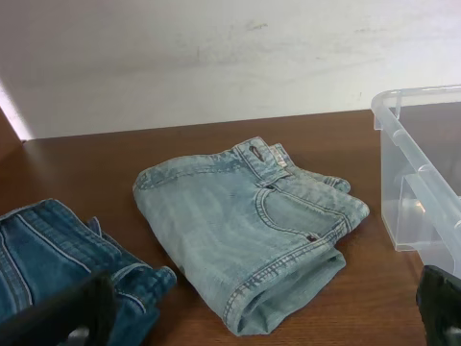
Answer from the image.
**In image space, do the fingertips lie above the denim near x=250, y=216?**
No

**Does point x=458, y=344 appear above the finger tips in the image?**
No

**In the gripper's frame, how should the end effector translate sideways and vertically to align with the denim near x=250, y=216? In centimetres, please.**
Left 2.0 centimetres and down 11.5 centimetres

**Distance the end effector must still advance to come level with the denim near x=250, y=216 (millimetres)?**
Around 209 millimetres

